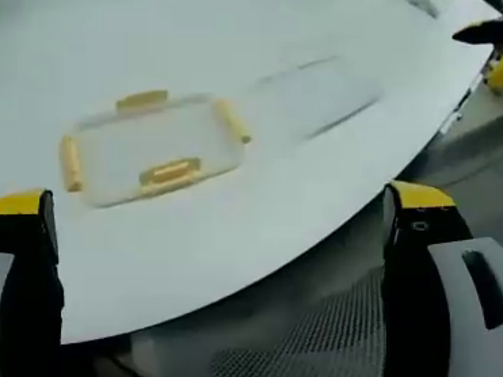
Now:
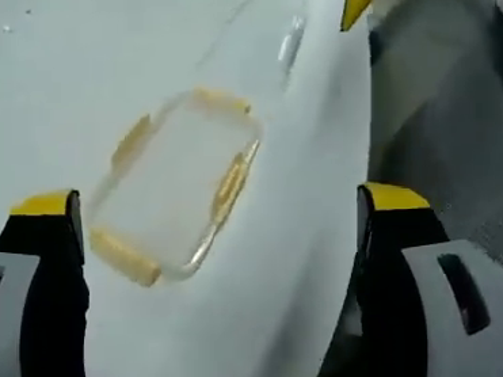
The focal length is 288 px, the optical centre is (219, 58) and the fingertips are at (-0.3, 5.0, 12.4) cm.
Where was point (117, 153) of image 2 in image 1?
[122, 102]
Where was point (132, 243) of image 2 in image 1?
[81, 161]
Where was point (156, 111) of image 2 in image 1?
[179, 95]
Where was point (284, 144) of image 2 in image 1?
[251, 184]
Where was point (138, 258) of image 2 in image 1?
[75, 170]
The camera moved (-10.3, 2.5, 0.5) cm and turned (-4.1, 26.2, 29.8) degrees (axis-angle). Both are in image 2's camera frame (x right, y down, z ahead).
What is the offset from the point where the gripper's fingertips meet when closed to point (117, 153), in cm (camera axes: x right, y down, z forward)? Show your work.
In image 1: (122, 102)
Lens distortion: large, but it has little effect on this depth
With the camera's turn undone = (122, 102) rotated by (4.1, -26.2, -29.8) degrees = (-10, 185)
Parallax in x = -10 − 117 = -127 px
Pixels from centre = -10 − 219 = -229 px
Depth = (focal length × move right − pixels from centre × move ahead) ÷ parallax = (288 × (-10.3) − (-229) × 0.5) ÷ (-127) = (-2966.4 − (-114.5)) ÷ (-127) = -2851.9 ÷ (-127) = 22.5 cm
Right of the camera ≈ -8.7 cm
Down from the camera ≈ 8.1 cm
Offset = (right, down, depth) − fingertips = (-8.7, 8.1, 22.5) − (-0.3, 5.0, 12.4) = (-8.4, 3.1, 10.1) cm
Would closing now pinch that exact spot? no
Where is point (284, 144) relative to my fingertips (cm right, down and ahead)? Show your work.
In image 1: (251, 184)
Lens distortion: small
With the camera's turn undone = (251, 184) rotated by (4.1, -26.2, -29.8) degrees = (176, 163)
Parallax in x = 176 − 284 = -108 px
Pixels from centre = 176 − 219 = -43 px
Depth = (focal length × move right − pixels from centre × move ahead) ÷ parallax = (288 × (-10.3) − (-43) × 0.5) ÷ (-108) = (-2966.4 − (-21.5)) ÷ (-108) = -2944.9 ÷ (-108) = 27.3 cm
Right of the camera ≈ 6.4 cm
Down from the camera ≈ 8.5 cm
Offset = (right, down, depth) − fingertips = (6.4, 8.5, 27.3) − (-0.3, 5.0, 12.4) = (6.7, 3.5, 14.9) cm
Would closing now pinch that exact spot? no
